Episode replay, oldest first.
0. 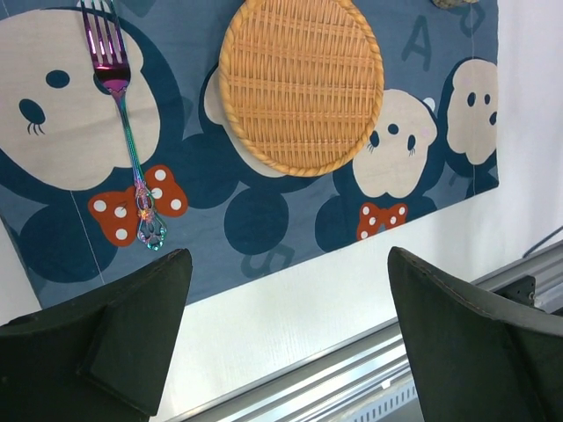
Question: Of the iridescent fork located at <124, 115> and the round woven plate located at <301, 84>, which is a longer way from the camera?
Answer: The round woven plate.

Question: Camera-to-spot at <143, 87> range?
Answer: Maybe 0.285 m.

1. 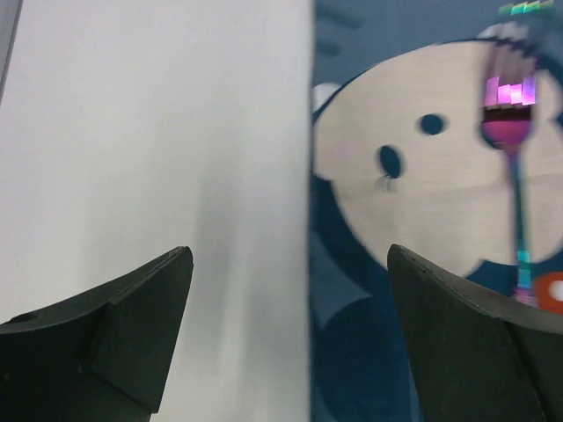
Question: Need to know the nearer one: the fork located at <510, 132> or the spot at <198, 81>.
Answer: The closer one is the fork located at <510, 132>.

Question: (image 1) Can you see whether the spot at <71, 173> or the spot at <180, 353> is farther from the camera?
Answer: The spot at <71, 173> is the more distant one.

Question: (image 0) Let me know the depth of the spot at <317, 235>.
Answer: I'd estimate 0.393 m.

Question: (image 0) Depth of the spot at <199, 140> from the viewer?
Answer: 0.313 m from the camera.

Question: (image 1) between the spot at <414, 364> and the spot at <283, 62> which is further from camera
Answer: The spot at <283, 62>.

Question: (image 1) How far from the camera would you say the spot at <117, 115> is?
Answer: Around 0.230 m.

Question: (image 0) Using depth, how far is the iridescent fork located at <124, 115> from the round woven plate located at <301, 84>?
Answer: approx 0.167 m

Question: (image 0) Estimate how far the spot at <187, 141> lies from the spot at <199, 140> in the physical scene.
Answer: It comes to 0.011 m.

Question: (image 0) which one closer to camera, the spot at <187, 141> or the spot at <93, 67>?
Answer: It looks like the spot at <93, 67> is nearer.

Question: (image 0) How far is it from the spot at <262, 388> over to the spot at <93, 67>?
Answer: Around 0.375 m, point to point.

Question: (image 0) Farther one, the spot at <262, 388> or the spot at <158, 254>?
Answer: the spot at <262, 388>

